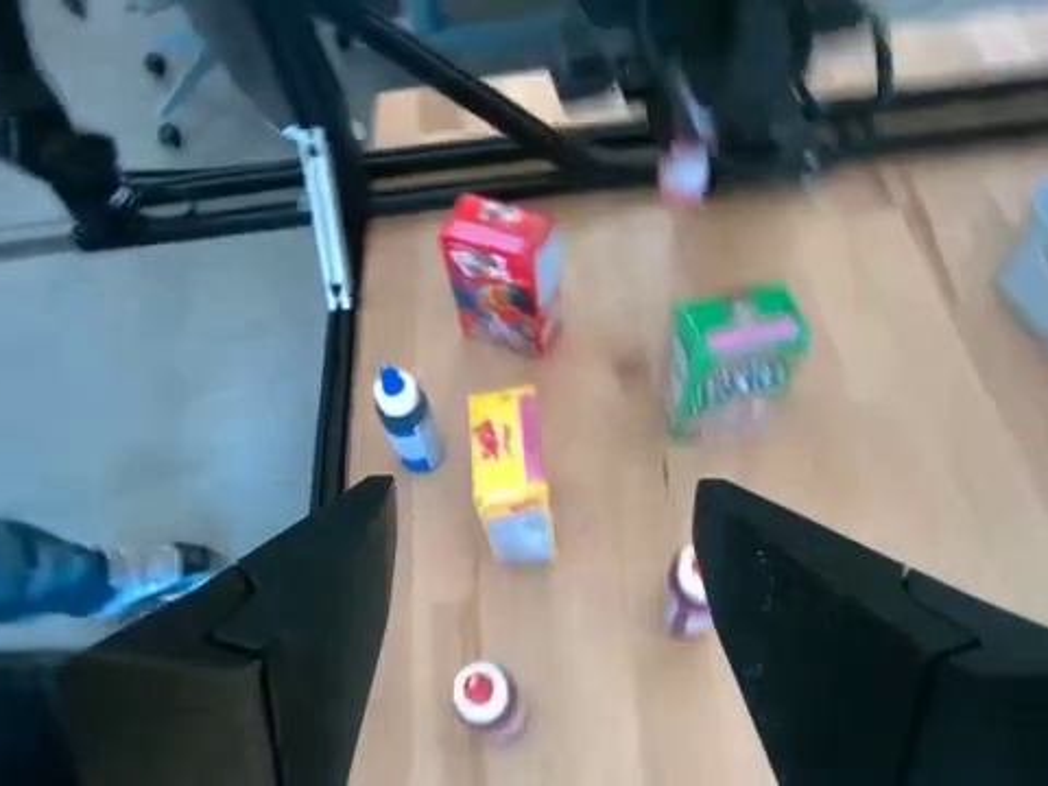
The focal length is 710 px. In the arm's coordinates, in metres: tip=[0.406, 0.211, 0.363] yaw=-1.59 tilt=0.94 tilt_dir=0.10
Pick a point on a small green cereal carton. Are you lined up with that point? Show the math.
Small green cereal carton: pixel (739, 330)
Where the gripper would land if it went straight down: (603, 754)
Gap right in the picture ~ 0.100 m
Gap up in the picture ~ 0.212 m
Picture right, in the arm's axes = (cos(yaw), sin(yaw)) = (cos(-1.59), sin(-1.59)) = (-0.019, -1.000)
Picture up, in the arm's axes = (-sin(yaw), cos(yaw)) = (1.000, -0.019)
Move = gap right * picture right + gap up * picture up = 0.100 * (-0.019, -1.000) + 0.212 * (1.000, -0.019) = (0.210, -0.104) m
Goal = tip + move = (0.406, 0.211) + (0.210, -0.104) = (0.616, 0.107) m
Distance to move = sqrt(0.210**2 + (-0.104)**2) = 0.234 m
Lined up (within 0.02 m)? 0.234 >= 0.02, so no
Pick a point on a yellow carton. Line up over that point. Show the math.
Yellow carton: pixel (505, 444)
Where the gripper would land if it went straight down: (603, 754)
Gap right in the picture ~ -0.040 m
Gap up in the picture ~ 0.144 m
Picture right, in the arm's axes = (cos(yaw), sin(yaw)) = (cos(-1.59), sin(-1.59)) = (-0.019, -1.000)
Picture up, in the arm's axes = (-sin(yaw), cos(yaw)) = (1.000, -0.019)
Move = gap right * picture right + gap up * picture up = -0.040 * (-0.019, -1.000) + 0.144 * (1.000, -0.019) = (0.145, 0.037) m
Goal = tip + move = (0.406, 0.211) + (0.145, 0.037) = (0.551, 0.248) m
Distance to move = sqrt(0.145**2 + 0.037**2) = 0.150 m
Already lined up (within 0.02 m)? 0.150 >= 0.02, so no
